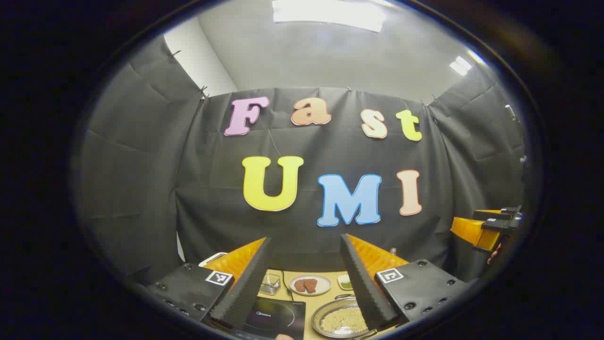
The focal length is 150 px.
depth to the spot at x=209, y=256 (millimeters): 742
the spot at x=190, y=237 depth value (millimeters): 751
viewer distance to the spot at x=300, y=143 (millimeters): 861
